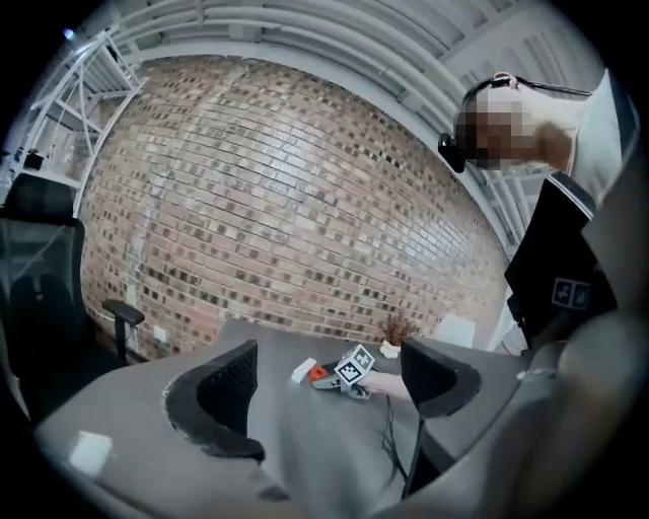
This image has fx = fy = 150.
For this image, is the spot at pixel (203, 322) less than 0.3 m away from the camera? Yes or no?
no
Work out which of the spot at pixel (441, 305) and the spot at pixel (208, 193) is closer to the camera.
the spot at pixel (208, 193)
Measure how far the spot at pixel (210, 271) and the spot at pixel (384, 158) are from each other.
1.266 m
How much distance separates the camera from the spot at pixel (312, 203)?
0.796 m
Which has the larger depth value, the spot at pixel (384, 158) or the spot at pixel (210, 271)?
the spot at pixel (384, 158)
Give me the depth of the spot at pixel (405, 206).
0.971 m
